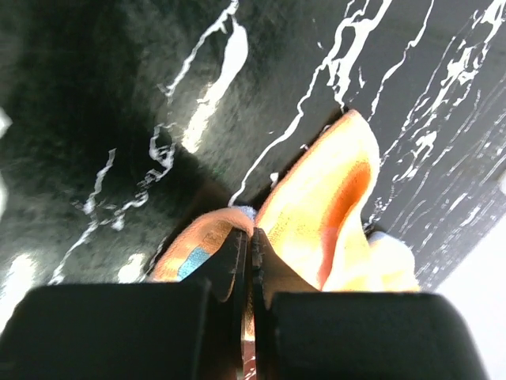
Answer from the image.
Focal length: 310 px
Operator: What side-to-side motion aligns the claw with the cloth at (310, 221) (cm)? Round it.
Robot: Estimate: 3 cm right.
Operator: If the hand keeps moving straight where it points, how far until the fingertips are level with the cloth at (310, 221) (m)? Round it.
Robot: About 0.02 m, forward only.
